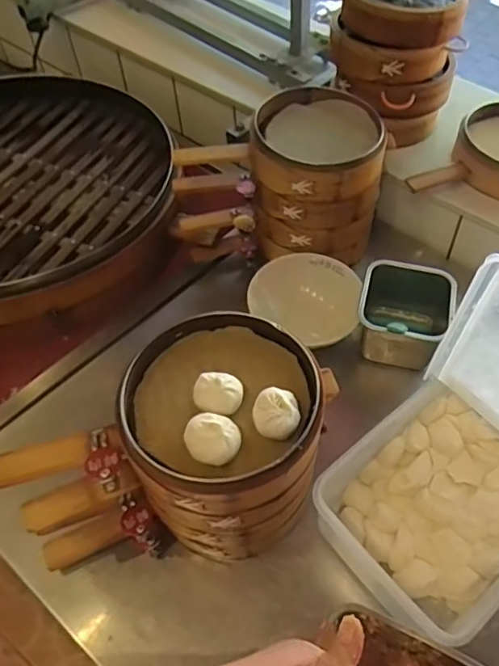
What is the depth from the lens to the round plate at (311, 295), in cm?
75.6
